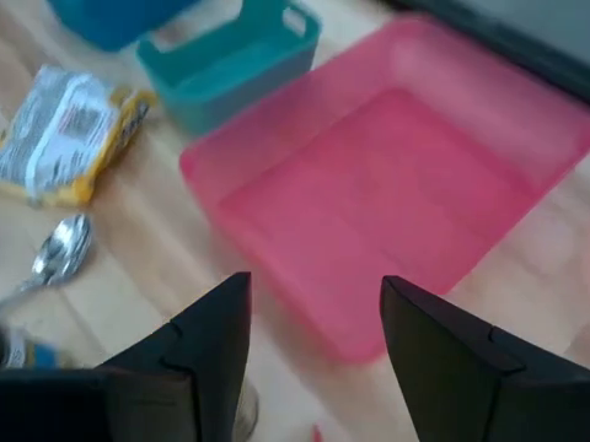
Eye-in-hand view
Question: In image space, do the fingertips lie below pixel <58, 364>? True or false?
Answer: false

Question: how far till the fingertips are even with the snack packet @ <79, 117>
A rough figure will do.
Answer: 10 inches

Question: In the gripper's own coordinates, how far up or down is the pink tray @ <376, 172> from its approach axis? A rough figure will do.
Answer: 1 inch down

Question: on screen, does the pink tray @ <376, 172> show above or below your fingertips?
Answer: above

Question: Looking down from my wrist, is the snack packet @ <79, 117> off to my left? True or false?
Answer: true

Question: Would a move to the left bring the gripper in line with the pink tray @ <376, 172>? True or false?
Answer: false

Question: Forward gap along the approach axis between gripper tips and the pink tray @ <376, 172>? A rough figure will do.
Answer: 10 inches

